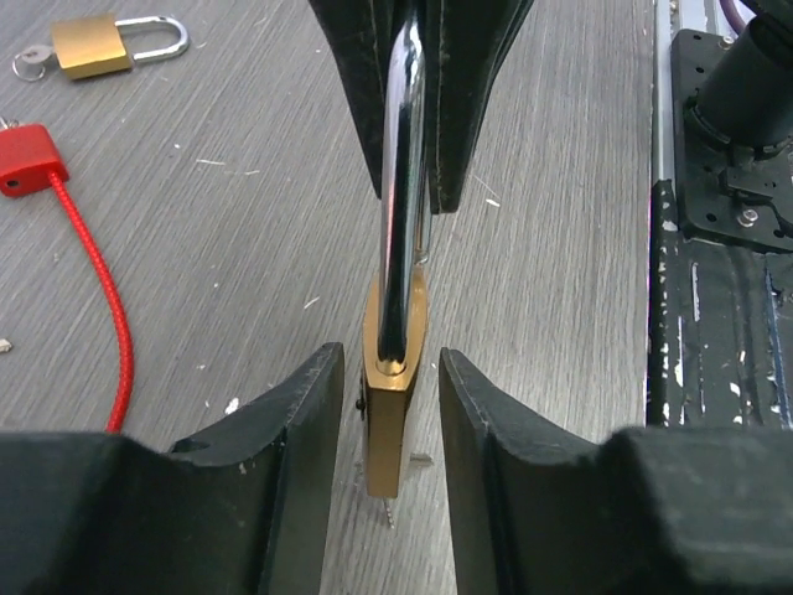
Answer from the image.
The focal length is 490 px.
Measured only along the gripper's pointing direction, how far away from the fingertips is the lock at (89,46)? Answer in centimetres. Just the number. 23.8
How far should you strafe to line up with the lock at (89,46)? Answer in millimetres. left 196
